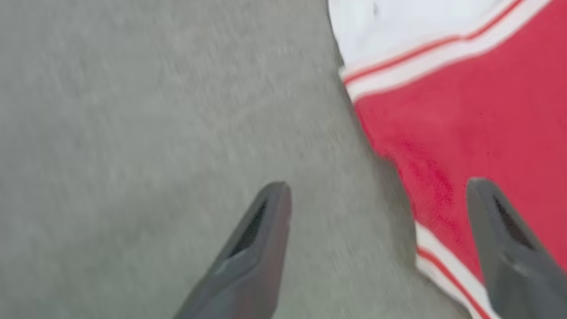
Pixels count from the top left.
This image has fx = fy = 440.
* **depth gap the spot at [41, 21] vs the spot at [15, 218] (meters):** 0.032
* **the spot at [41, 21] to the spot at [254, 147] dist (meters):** 0.119
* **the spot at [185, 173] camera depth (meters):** 0.204
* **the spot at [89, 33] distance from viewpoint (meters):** 0.228
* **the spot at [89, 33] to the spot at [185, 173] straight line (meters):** 0.085
